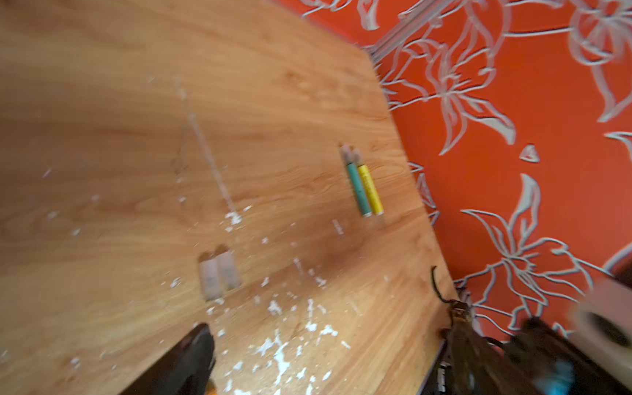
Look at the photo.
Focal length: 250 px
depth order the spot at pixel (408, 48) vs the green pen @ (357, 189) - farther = the spot at pixel (408, 48)
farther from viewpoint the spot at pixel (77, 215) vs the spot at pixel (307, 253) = the spot at pixel (307, 253)
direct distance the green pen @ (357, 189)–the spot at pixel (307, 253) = 17.0 cm
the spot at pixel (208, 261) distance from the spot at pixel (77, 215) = 10.4 cm
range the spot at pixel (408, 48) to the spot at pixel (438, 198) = 42.9 cm
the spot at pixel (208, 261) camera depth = 24.8 cm
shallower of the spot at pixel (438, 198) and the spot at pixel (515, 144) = the spot at pixel (515, 144)
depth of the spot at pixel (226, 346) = 24.6 cm
